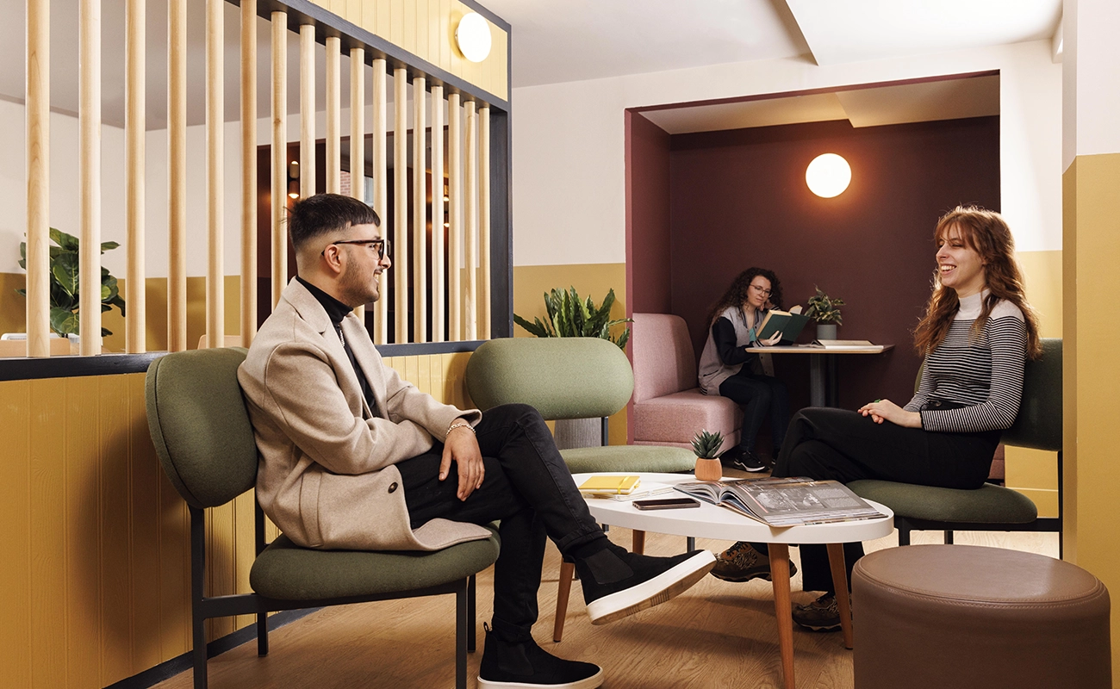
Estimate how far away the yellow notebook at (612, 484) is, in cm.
240.0
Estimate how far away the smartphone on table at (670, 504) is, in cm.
221.1
